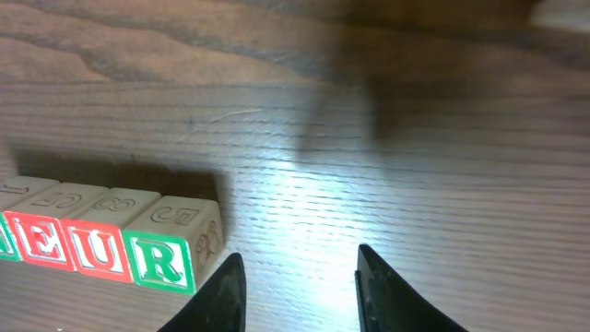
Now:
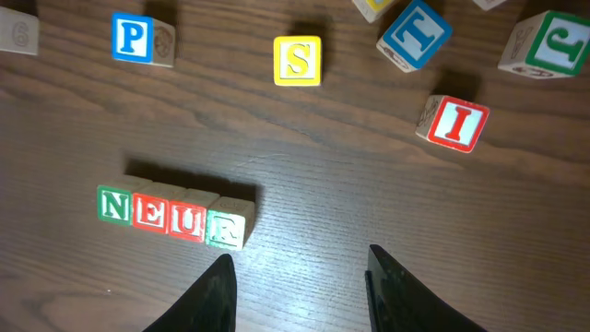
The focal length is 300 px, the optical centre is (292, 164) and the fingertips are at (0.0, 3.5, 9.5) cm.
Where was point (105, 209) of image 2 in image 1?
out of view
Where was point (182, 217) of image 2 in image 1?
[88, 244]
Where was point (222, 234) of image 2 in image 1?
[158, 269]
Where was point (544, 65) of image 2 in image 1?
out of view
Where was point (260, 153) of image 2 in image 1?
[208, 114]
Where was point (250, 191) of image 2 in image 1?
[207, 183]
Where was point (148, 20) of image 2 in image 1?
out of view
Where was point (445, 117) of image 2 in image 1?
out of view
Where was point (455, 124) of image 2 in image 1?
out of view
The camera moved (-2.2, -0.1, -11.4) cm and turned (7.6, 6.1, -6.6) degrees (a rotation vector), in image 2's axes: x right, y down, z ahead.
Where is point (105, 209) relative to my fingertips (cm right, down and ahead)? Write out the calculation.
In image 1: out of view, so can't triangulate
Depth by eye ≈ 23.6 cm
Right of the camera = (x - centre x) · depth / focal length = (105 - 292) · 23.6 / 300 = -14.7 cm
Down from the camera = (y - centre y) · depth / focal length = (209 - 164) · 23.6 / 300 = 3.5 cm
Offset = (right, down, depth) - fingertips = (-14.7, 3.5, 23.6) - (0.0, 3.5, 9.5) = (-14.7, 0.0, 14.1) cm
Between the fingers? no
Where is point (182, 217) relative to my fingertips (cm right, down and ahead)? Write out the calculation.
In image 1: (88, 244)
Lens distortion: small
With the camera's turn undone = (88, 244) rotated by (-7.6, -6.1, 6.6) degrees = (15, 268)
Shift in x = 15 - 182 = -167 px
Pixels from centre = 15 - 292 = -277 px
Depth = (focal length · move right - pixels from centre · move ahead) / shift = (300 · (-2.2) - (-277) · (-11.4)) / (-167) = (-660 - 3157.8) / (-167) = -3817.8 / (-167) = 22.9 cm
Right of the camera = (x - centre x) · depth / focal length = (182 - 292) · 22.9 / 300 = -8.4 cm
Down from the camera = (y - centre y) · depth / focal length = (217 - 164) · 22.9 / 300 = 4.0 cm
Offset = (right, down, depth) - fingertips = (-8.4, 4.0, 22.9) - (0.0, 3.5, 9.5) = (-8.4, 0.5, 13.4) cm
Between the fingers? no
